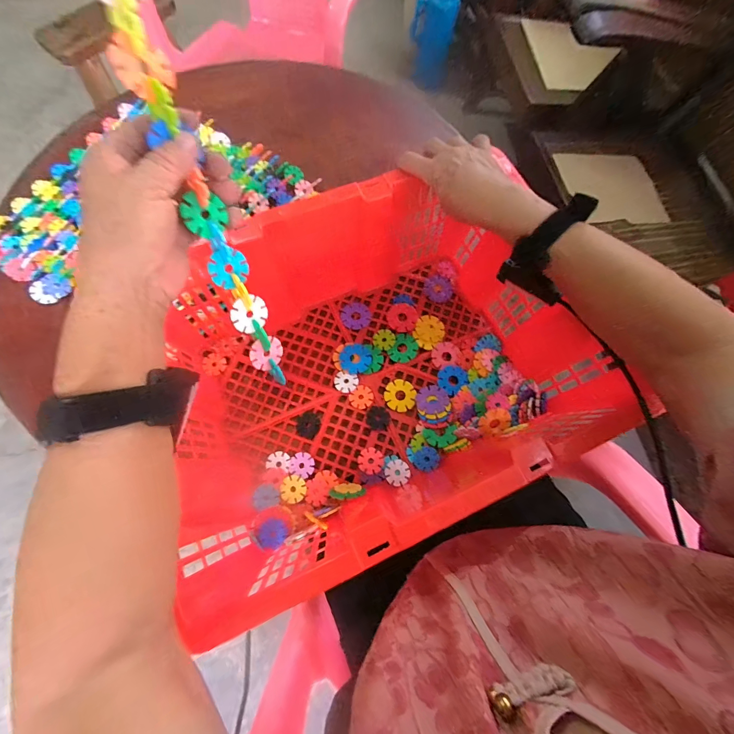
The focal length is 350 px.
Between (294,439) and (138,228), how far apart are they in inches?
12.03

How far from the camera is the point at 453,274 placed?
0.530 m

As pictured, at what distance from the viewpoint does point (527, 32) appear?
40.07 inches

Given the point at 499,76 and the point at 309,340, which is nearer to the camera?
the point at 309,340

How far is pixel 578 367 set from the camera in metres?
0.398

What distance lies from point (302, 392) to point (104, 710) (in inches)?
13.09

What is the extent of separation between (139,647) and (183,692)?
0.034m

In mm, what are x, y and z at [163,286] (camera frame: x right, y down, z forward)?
(-130, -52, 222)

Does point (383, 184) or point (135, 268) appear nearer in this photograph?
point (135, 268)

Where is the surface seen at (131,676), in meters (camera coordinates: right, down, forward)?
(-0.118, 0.156, 0.175)

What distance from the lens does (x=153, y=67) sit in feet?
0.687

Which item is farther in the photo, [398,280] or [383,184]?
[398,280]

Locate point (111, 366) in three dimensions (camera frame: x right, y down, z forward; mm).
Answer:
(-143, 0, 194)

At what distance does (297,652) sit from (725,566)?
0.502 metres

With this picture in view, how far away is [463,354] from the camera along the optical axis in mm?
486

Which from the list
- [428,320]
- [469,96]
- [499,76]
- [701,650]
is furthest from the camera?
[469,96]

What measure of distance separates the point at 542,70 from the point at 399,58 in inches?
25.32

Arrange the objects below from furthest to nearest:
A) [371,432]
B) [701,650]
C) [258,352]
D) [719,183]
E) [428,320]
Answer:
[719,183], [428,320], [371,432], [258,352], [701,650]

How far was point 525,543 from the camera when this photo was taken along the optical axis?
0.998 feet

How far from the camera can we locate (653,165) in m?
0.812

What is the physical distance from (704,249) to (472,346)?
0.580m

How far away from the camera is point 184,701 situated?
0.601 feet

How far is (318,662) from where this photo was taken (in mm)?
478
